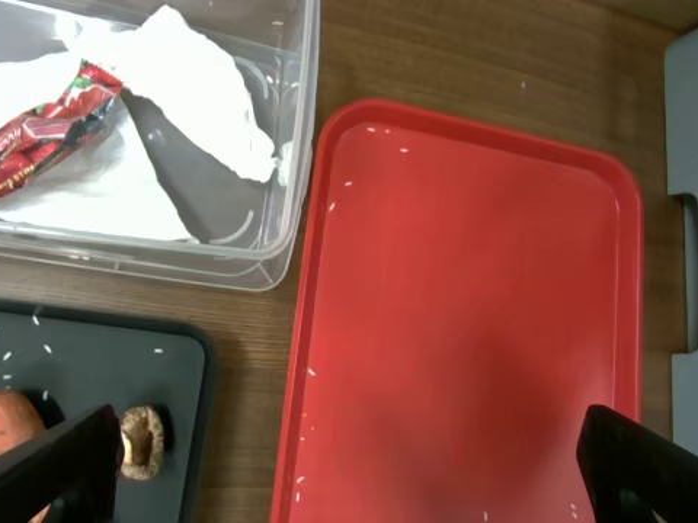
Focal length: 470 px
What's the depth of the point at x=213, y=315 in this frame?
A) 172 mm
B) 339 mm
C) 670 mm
B
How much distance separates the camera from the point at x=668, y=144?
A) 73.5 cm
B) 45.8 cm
B
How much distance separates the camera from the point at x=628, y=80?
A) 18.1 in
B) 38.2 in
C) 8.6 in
A
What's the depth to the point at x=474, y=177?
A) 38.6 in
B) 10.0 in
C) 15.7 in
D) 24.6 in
C
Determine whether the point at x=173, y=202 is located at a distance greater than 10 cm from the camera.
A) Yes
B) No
A
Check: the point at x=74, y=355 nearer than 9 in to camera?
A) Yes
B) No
B
